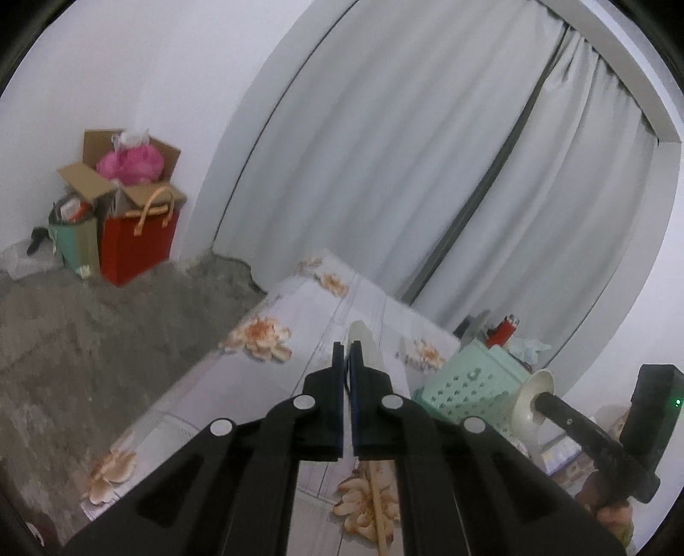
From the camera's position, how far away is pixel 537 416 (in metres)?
0.152

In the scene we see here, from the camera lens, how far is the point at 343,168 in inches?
40.61

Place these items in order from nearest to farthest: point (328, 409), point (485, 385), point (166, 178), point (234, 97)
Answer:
point (328, 409) → point (485, 385) → point (234, 97) → point (166, 178)

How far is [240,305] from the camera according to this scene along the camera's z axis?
1.087m

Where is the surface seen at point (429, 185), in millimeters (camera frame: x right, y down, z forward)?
(358, -421, 978)

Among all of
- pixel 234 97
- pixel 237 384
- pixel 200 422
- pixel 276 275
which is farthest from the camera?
pixel 276 275

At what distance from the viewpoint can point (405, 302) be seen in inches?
46.42

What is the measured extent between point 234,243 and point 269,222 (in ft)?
0.755

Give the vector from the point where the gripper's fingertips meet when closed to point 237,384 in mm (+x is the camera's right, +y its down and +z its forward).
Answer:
(-106, 63, 109)

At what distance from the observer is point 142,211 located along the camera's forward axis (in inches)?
26.28

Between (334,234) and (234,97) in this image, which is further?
(334,234)

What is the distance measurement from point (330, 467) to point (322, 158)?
1.092m

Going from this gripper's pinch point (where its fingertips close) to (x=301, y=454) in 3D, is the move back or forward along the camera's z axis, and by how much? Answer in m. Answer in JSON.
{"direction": "back", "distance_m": 0.068}

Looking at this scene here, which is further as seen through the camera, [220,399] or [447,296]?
[447,296]

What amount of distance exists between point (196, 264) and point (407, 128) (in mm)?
1116

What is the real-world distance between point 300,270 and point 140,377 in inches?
22.13

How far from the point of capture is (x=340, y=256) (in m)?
1.160

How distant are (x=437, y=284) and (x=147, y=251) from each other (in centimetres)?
120.5

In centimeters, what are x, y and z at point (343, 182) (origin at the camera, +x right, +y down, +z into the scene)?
(0.3, -44.9, 105.3)

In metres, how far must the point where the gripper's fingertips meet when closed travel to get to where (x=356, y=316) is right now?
0.369

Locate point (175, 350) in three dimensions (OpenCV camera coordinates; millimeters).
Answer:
(-537, 200, 705)

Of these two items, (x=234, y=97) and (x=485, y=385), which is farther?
(x=234, y=97)

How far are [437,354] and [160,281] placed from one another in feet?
3.336

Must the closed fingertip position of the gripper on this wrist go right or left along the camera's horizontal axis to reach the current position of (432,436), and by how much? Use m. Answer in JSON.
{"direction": "right", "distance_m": 0.024}

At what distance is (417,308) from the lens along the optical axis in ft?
3.731

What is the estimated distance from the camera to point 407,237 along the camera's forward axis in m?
1.083

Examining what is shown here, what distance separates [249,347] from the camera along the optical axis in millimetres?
293
